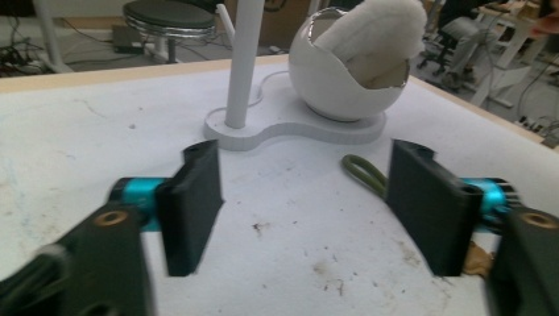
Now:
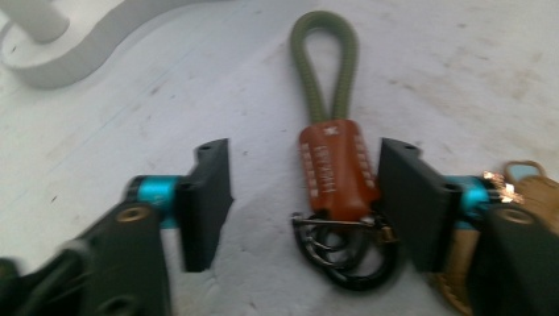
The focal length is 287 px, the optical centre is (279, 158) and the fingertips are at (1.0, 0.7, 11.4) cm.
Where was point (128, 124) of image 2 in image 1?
[276, 180]
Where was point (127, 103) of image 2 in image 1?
[274, 170]
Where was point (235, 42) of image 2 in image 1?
[330, 160]
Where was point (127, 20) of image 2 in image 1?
[272, 132]
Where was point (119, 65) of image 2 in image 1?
[265, 150]
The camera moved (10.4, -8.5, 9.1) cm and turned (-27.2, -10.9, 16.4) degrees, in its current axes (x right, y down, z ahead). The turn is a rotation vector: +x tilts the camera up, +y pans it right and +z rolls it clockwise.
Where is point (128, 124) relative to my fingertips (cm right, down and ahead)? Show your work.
Match in image 1: (276, 180)
Lens distortion: small
Corrected for the turn = (276, 180) rotated by (27.2, 10.9, -16.4) degrees = (319, 29)
Disparity in x = 319 - 128 = 191 px
Pixels from centre = 319 - 279 = 40 px
Depth = (focal length · move right - pixels from centre · move ahead) / disparity = (287 · 10.4 - 40 · 9.1) / 191 = (2984.8 - 364) / 191 = 2620.8 / 191 = 13.7 cm
Right of the camera = (x - centre x) · depth / focal length = (128 - 279) · 13.7 / 287 = -7.2 cm
Down from the camera = (y - centre y) · depth / focal length = (124 - 158) · 13.7 / 287 = -1.6 cm
Offset = (right, down, depth) - fingertips = (-7.2, -1.6, 13.7) - (1.0, 0.7, 11.4) = (-8.2, -2.3, 2.3) cm
Between the fingers? no
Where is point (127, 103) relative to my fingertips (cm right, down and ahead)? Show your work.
Match in image 1: (274, 170)
Lens distortion: small
Corrected for the turn = (274, 170) rotated by (27.2, 10.9, -16.4) degrees = (314, 18)
Disparity in x = 314 - 127 = 187 px
Pixels from centre = 314 - 279 = 35 px
Depth = (focal length · move right - pixels from centre · move ahead) / disparity = (287 · 10.4 - 35 · 9.1) / 187 = (2984.8 - 318.5) / 187 = 2666.3 / 187 = 14.3 cm
Right of the camera = (x - centre x) · depth / focal length = (127 - 279) · 14.3 / 287 = -7.6 cm
Down from the camera = (y - centre y) · depth / focal length = (103 - 158) · 14.3 / 287 = -2.7 cm
Offset = (right, down, depth) - fingertips = (-7.6, -2.7, 14.3) - (1.0, 0.7, 11.4) = (-8.6, -3.4, 2.9) cm
Between the fingers? no
